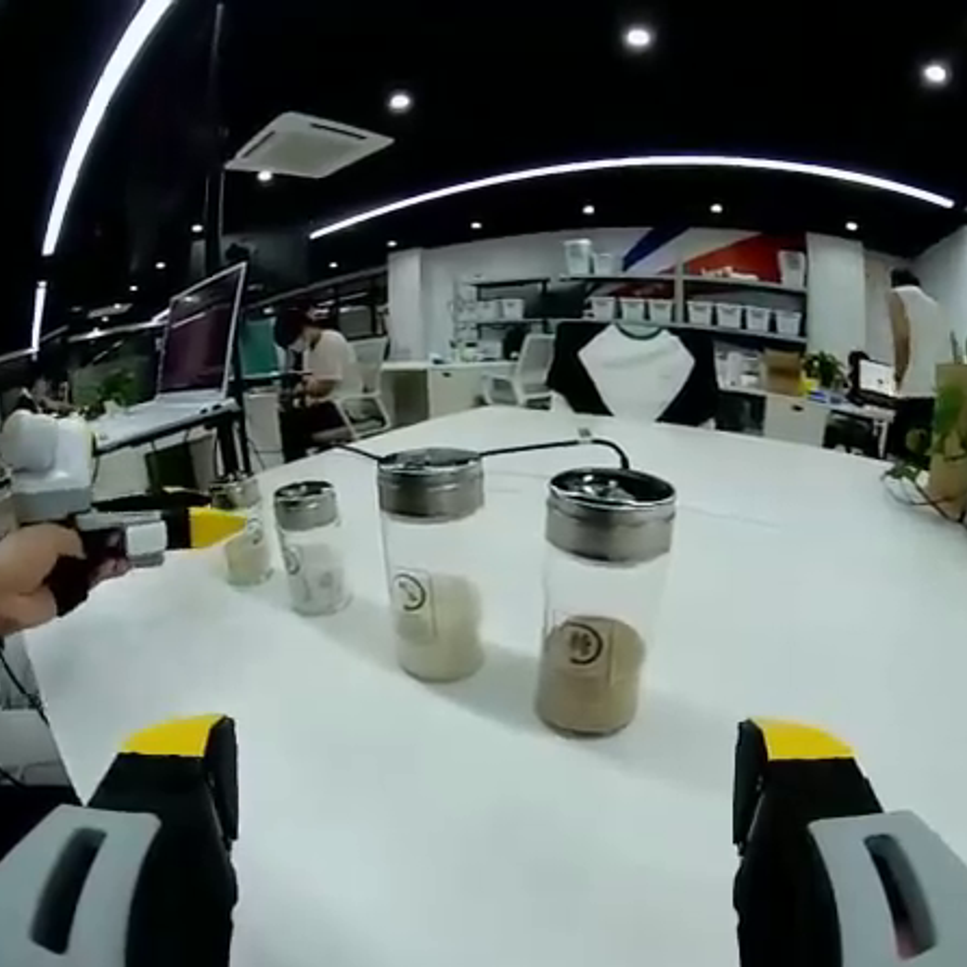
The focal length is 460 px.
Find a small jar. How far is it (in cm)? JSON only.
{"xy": [608, 514], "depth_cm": 16.2}
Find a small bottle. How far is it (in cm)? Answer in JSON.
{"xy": [246, 551], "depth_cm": 33.9}
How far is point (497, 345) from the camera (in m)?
5.774
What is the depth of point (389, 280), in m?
5.942
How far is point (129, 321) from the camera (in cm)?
414.4
